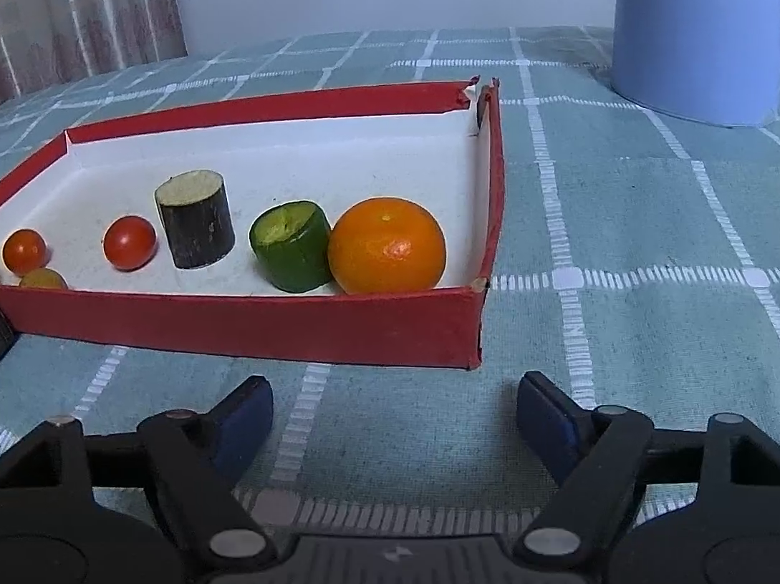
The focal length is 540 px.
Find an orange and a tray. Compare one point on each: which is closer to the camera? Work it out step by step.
Orange: pixel (387, 244), depth: about 18.7 cm
Tray: pixel (423, 141), depth: about 31.8 cm
Compare the depths: 18.7 < 31.8
Closer: orange
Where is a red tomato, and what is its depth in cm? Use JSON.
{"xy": [129, 241], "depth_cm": 23.3}
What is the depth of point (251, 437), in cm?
11.4
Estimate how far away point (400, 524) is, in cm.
13.2
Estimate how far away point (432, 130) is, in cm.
31.8
